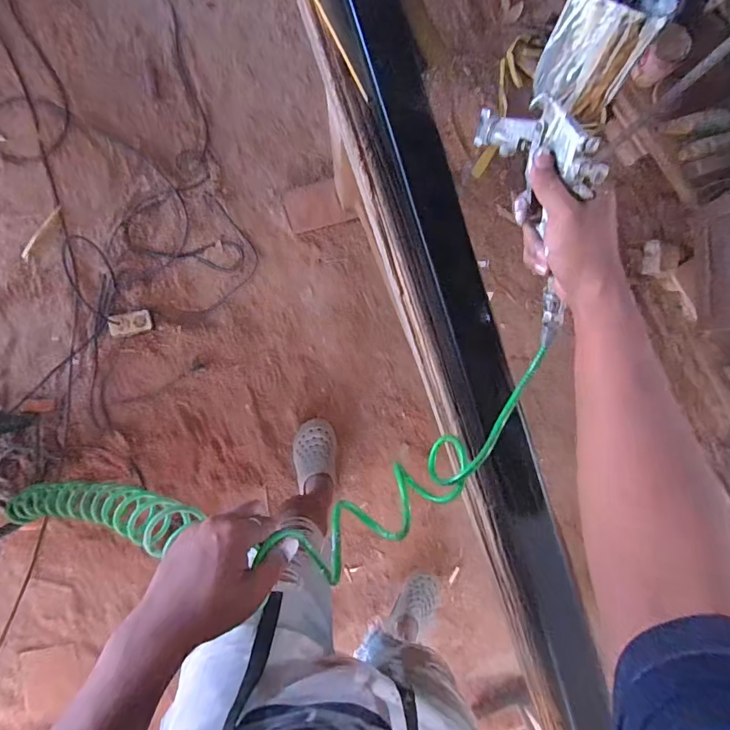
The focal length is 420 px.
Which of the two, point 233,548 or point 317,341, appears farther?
point 317,341

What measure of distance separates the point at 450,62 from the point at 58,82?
113.3 cm

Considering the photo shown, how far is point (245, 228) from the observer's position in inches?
49.32

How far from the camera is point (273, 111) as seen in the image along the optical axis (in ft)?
4.094

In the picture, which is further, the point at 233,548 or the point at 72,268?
the point at 72,268

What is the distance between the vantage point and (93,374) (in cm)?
120.3

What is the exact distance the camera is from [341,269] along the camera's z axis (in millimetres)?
1291

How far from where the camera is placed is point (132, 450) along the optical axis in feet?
4.057

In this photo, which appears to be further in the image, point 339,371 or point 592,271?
point 339,371

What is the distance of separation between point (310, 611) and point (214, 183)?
1133 mm

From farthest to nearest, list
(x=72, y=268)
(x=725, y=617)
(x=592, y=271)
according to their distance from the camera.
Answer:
(x=72, y=268) > (x=592, y=271) > (x=725, y=617)

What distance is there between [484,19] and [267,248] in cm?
94.6

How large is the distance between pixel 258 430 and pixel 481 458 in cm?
96.0

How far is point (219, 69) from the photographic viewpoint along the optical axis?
1.227m

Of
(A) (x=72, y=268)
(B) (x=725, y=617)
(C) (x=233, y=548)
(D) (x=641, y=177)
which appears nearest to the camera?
(B) (x=725, y=617)

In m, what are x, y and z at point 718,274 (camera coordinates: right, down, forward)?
(0.999, -0.258, 1.163)

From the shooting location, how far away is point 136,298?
119.9 cm

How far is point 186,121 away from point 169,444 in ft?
3.086

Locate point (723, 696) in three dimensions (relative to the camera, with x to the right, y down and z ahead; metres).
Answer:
(0.210, 0.193, 0.252)

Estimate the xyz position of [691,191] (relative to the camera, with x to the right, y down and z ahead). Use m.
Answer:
(0.975, -0.520, 1.220)

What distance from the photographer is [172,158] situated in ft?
3.983

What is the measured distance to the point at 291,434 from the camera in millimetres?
1315

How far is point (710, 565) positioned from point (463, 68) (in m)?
1.432
